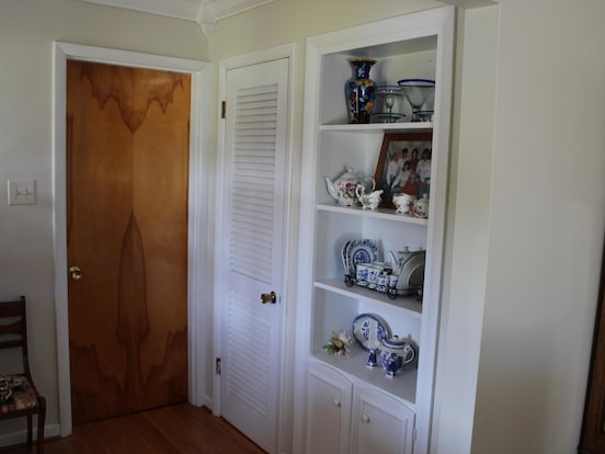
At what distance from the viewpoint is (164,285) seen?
3386 mm

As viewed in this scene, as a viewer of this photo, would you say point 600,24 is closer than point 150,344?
Yes

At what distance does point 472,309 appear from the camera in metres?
1.73

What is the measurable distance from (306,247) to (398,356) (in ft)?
2.06

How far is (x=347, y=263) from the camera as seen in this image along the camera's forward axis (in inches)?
98.3

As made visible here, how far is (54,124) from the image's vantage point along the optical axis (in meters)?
2.84

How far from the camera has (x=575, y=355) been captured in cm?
221

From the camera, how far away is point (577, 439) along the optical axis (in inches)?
91.4

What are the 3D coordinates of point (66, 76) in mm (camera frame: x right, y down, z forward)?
(-1198, -765, 2889)

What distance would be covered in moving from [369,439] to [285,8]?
1919 millimetres

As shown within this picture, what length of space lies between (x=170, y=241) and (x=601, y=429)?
241cm

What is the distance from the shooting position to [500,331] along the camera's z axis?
70.1 inches

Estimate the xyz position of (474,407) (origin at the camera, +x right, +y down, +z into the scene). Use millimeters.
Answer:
(538, 566, 1753)

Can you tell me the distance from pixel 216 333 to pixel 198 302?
0.75 feet

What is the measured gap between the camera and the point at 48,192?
2857 mm

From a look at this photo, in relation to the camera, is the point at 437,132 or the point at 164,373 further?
the point at 164,373

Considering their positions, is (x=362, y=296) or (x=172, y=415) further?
(x=172, y=415)

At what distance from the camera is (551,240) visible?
1.95m

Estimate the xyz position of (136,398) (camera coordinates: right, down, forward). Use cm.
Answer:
(-99, 102, 338)

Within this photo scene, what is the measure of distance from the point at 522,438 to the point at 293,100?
5.53 ft

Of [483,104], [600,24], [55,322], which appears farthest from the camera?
[55,322]

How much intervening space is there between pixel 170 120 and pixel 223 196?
0.58 metres

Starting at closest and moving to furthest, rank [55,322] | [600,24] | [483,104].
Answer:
[483,104]
[600,24]
[55,322]
